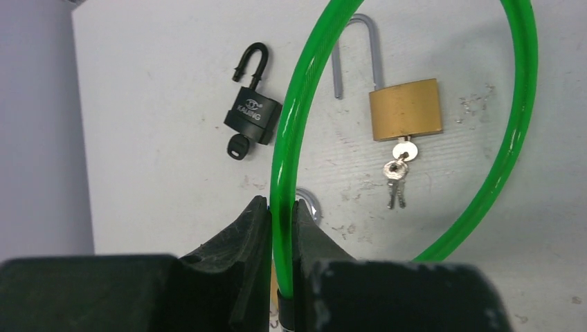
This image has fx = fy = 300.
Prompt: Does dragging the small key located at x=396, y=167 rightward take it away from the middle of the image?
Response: Yes.

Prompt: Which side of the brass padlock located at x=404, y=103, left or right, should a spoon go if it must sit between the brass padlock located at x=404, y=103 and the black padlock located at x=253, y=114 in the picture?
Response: Left.

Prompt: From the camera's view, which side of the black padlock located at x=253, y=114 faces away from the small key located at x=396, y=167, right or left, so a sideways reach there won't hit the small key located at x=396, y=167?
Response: Left.

